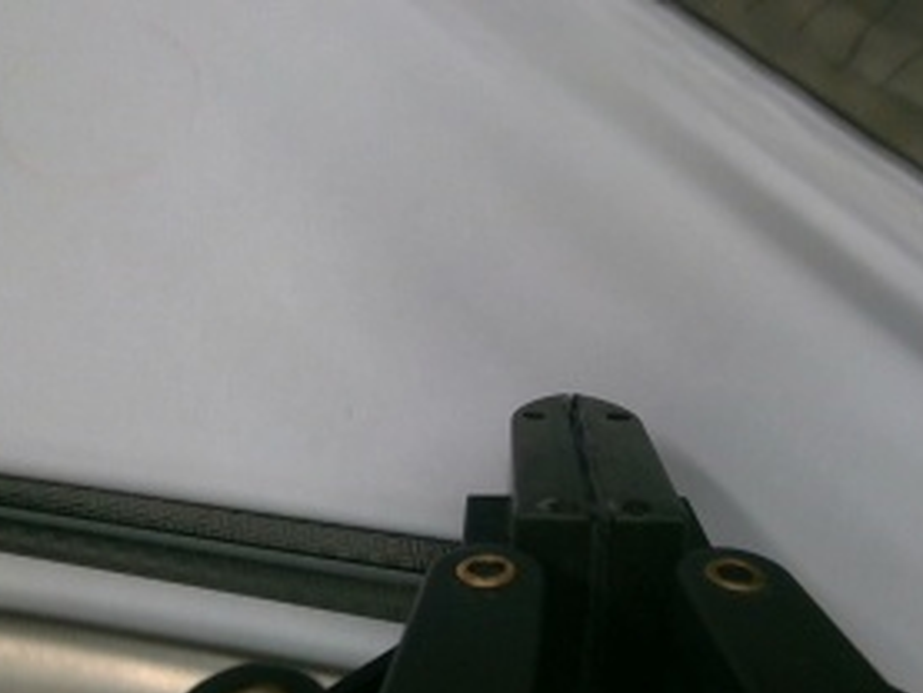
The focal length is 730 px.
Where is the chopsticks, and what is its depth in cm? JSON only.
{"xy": [124, 531], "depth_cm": 11.3}
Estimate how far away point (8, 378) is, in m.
0.121
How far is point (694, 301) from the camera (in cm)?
12.2
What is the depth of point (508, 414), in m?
0.117
